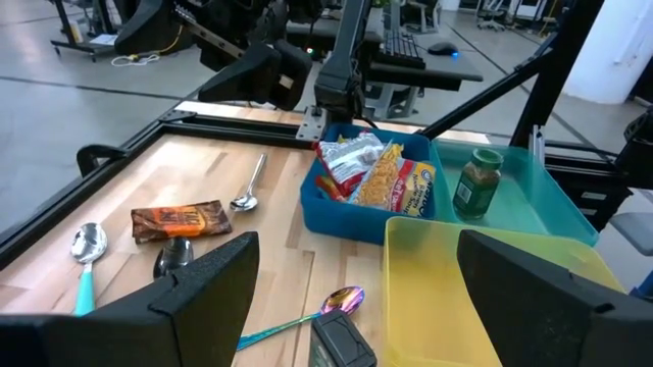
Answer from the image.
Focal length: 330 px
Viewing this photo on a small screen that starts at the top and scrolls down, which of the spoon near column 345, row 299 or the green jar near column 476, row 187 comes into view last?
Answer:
the spoon
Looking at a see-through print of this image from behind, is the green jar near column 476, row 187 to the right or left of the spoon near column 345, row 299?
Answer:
left
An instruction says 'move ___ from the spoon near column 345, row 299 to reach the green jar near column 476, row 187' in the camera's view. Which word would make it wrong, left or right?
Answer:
left
